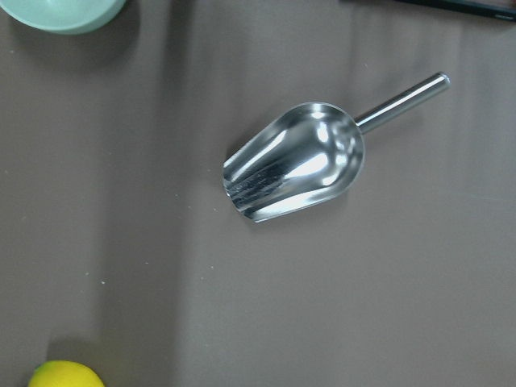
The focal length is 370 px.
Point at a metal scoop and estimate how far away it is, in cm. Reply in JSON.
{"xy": [305, 159], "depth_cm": 37.5}
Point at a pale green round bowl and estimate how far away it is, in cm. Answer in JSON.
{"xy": [58, 16], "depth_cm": 37.2}
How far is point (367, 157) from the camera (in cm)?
40.5
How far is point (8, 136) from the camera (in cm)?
39.0
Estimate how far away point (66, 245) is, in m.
0.397
